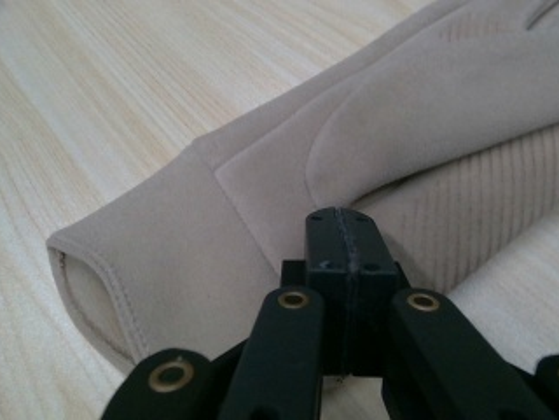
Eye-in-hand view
Operator: Who is nearer to the camera, point 238,326 or point 227,46? Answer in a sentence.
Robot: Point 238,326 sits closer.
Operator: Camera distance of point 493,170? Tell me briefly.
Robot: 10 centimeters.
Operator: From the camera's point of view, is point 483,86 more than 30 centimeters away? (yes/no)
Robot: no
